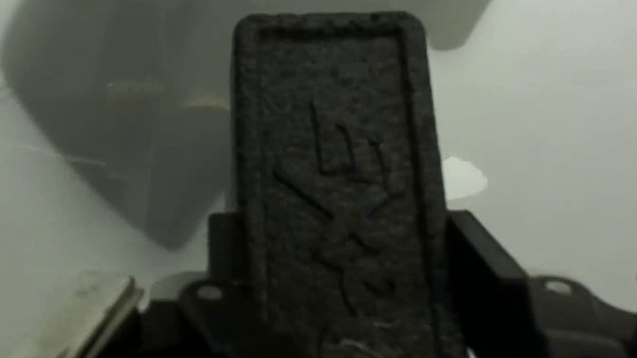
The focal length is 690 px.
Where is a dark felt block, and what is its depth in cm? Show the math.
Position in the image: (336, 142)
Opposite edges: (245, 223), (443, 196)
Size in the image = sqrt((443 - 245)^2 + (223 - 196)^2) = 200 px
Physical size: about 4.4 cm
Depth = focal length * physical size / size in the image = 690 * 4.4 / 200 = 15.2 cm
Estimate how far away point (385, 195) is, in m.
0.151
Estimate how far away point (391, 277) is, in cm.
14.5
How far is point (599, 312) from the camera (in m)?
0.126
